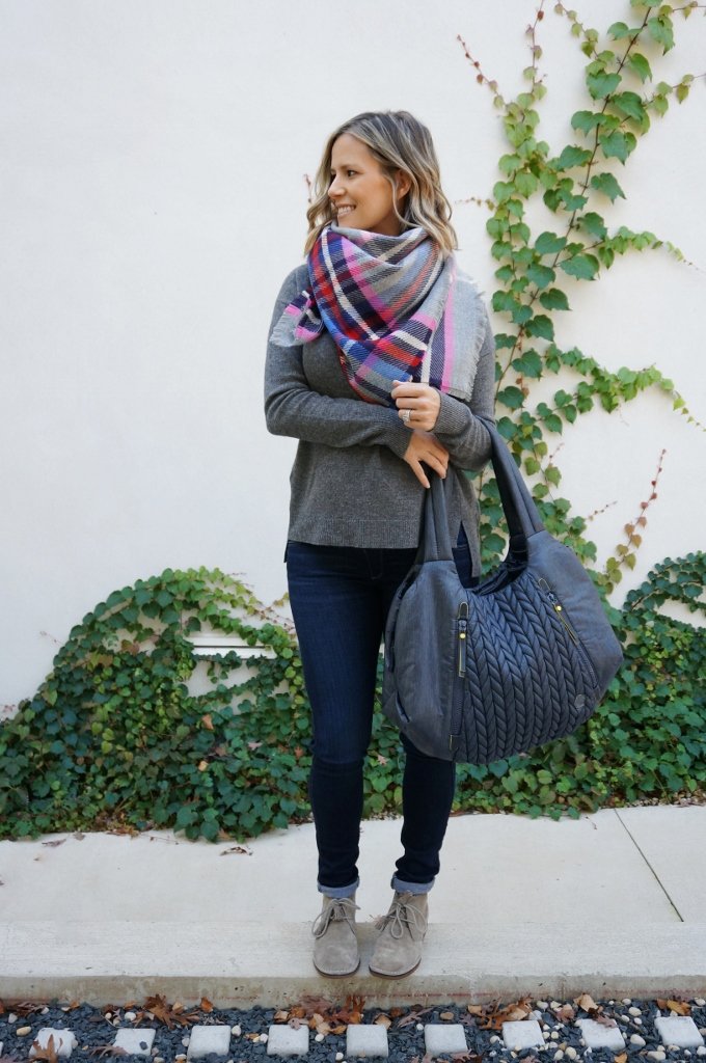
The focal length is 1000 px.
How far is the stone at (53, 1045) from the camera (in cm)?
189.6
